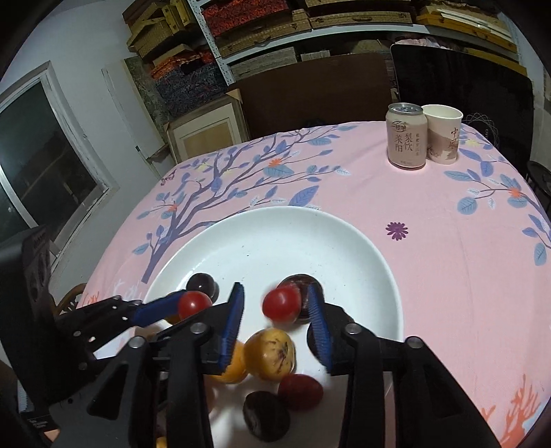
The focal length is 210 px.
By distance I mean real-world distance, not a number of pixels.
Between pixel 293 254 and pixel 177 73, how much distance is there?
1585 millimetres

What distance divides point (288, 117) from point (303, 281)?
1.135 metres

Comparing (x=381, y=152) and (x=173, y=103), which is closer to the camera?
(x=381, y=152)

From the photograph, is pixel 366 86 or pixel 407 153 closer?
pixel 407 153

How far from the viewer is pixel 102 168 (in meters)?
0.955

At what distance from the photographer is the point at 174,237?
330 mm

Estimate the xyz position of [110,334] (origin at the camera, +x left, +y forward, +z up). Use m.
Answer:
(0.130, 0.112, -0.077)

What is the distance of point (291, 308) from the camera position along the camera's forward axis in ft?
0.472

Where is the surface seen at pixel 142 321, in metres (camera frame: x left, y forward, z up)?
(0.106, 0.133, -0.068)

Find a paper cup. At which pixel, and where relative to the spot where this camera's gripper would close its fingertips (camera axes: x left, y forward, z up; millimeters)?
(442,134), offset (-239, 82, 182)

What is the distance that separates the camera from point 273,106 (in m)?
1.038

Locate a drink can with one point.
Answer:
(406,135)

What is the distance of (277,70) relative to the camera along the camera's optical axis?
0.891 metres

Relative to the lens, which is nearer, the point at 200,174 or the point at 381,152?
the point at 381,152

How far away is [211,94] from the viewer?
1.137m

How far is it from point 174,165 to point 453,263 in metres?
1.749

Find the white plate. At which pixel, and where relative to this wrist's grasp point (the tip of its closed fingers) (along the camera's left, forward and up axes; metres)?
(310, 237), offset (-0.033, 0.088, 0.033)

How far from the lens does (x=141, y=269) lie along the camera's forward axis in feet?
1.004

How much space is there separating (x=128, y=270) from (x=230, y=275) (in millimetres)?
235

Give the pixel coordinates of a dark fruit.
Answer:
[299,285]

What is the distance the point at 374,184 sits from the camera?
0.268 metres
